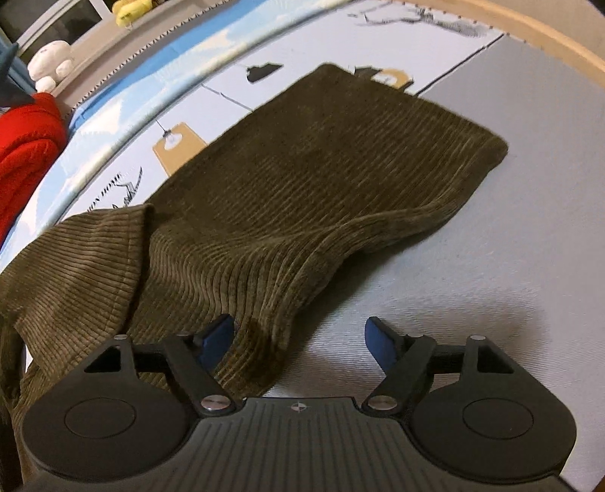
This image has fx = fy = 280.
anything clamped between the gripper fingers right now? no, the jaws are open
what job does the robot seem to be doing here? It seems to be handling a piece of fabric, maybe folding it or spreading it out.
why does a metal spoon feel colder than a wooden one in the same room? Metal conducts heat away from your hand faster than wood does.
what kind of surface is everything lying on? flat grey surface with a printed white section
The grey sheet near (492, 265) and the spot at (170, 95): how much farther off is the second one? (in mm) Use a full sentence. The spot at (170, 95) is farther from the camera than the grey sheet near (492, 265) by 232 millimeters.
